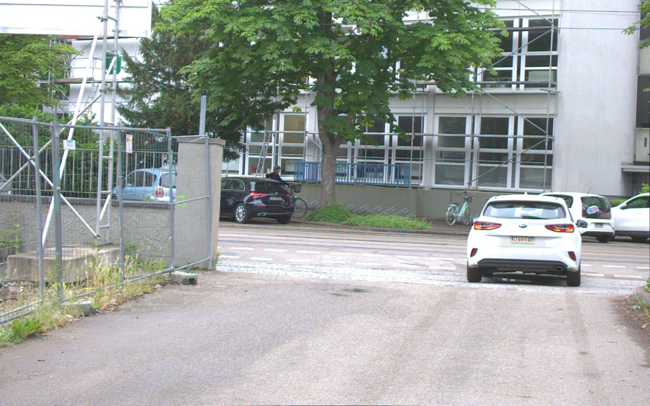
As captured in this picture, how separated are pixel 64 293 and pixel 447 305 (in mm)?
4697

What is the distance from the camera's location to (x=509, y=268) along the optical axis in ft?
60.4

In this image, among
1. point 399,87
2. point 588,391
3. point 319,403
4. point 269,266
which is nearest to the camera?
point 319,403

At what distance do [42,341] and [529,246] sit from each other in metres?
9.68

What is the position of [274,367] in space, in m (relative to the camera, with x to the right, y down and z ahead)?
(-0.39, 1.35, 9.32)

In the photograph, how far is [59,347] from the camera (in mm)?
9873

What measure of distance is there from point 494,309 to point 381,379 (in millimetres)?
5111

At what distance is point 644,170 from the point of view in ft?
158

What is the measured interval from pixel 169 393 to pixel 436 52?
2988cm

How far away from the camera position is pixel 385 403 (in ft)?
26.1

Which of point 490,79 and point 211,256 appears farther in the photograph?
point 490,79

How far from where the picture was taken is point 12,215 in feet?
57.6

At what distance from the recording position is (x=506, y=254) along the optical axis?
17983 millimetres

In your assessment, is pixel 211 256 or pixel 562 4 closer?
pixel 211 256

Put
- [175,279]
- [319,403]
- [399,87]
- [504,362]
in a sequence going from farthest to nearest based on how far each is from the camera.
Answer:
1. [399,87]
2. [175,279]
3. [504,362]
4. [319,403]

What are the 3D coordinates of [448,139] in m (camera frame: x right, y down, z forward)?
(5.03, -2.35, 46.26)

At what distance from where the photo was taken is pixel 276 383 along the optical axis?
8.63 m

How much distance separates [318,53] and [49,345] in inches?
1077

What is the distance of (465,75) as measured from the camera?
39.6 m

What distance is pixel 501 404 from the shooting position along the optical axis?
7.94 m

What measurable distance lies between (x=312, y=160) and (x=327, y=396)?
39.8 m

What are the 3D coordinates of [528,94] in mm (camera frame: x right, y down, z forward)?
(7820, -3939, 44141)

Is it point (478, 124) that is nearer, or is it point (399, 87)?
point (399, 87)
